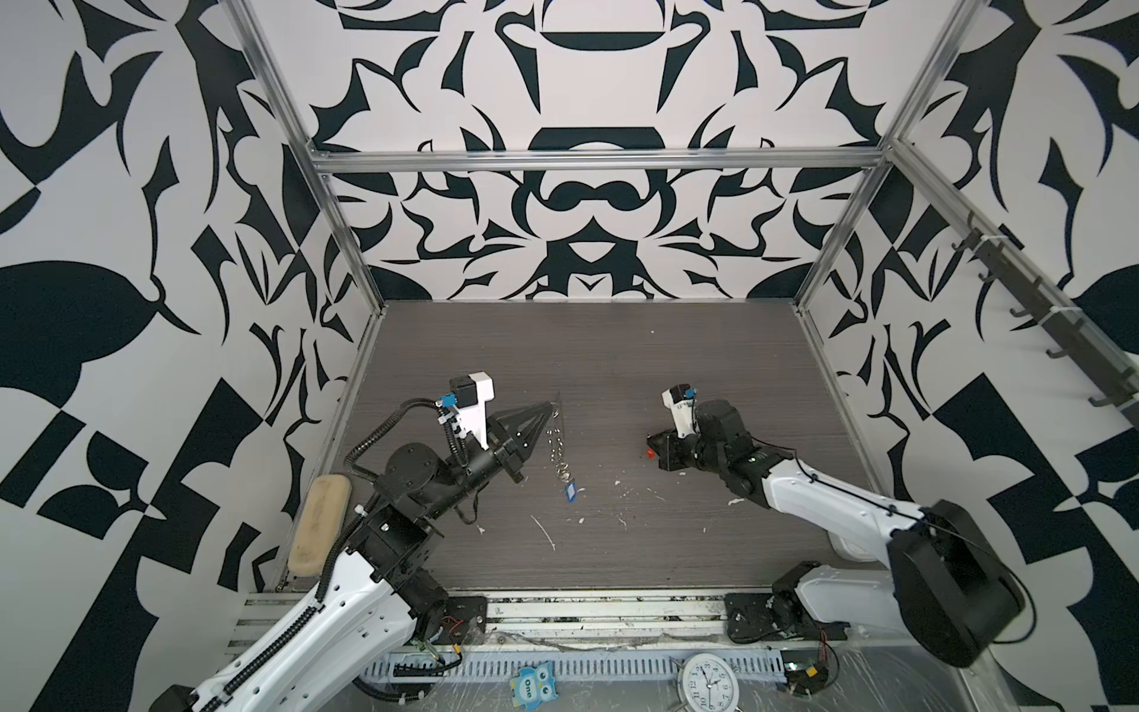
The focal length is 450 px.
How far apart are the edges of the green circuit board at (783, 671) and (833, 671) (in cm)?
7.5
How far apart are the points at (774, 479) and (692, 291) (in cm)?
73.8
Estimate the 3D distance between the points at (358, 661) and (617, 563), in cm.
43.2
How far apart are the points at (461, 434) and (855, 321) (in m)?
0.967
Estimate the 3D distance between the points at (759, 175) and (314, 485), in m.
1.122
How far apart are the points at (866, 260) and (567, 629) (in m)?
0.991
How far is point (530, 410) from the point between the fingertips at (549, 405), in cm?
3.3
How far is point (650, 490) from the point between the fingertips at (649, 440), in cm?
10.7
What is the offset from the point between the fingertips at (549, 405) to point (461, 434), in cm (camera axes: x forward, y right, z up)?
-7.0, -10.6, -2.7
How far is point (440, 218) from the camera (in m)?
1.084
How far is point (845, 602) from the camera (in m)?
0.568
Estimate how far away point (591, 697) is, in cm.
68.4
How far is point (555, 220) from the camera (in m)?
1.084
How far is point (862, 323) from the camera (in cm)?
103.3
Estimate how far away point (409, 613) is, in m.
0.625
